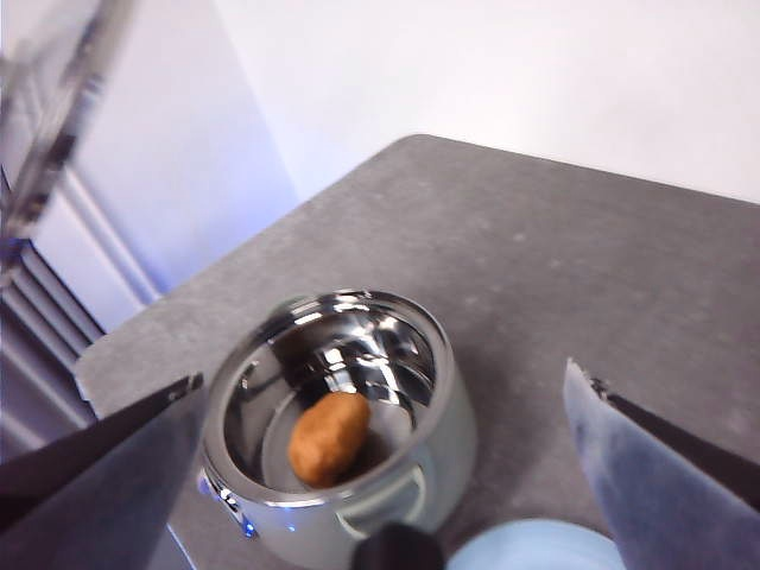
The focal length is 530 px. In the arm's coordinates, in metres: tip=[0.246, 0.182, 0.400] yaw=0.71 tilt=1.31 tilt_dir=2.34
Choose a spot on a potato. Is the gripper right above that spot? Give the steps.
Potato: pixel (329, 438)
Spot straight below the gripper: (425, 527)
Offset right in the picture: about -0.106 m
Offset up in the picture: about 0.208 m
Picture right, in the arm's axes = (cos(yaw), sin(yaw)) = (cos(0.71), sin(0.71)) = (0.758, 0.652)
Picture up, in the arm's axes = (-sin(yaw), cos(yaw)) = (-0.652, 0.758)
Move = offset right * picture right + offset up * picture up = -0.106 * (0.758, 0.652) + 0.208 * (-0.652, 0.758) = (-0.216, 0.089) m
Goal = tip + move = (0.246, 0.182) + (-0.216, 0.089) = (0.030, 0.271) m
Length of the move = sqrt((-0.216)^2 + 0.089^2) = 0.234 m
Lined up (within 0.02 m)? 0.234 >= 0.02, so no
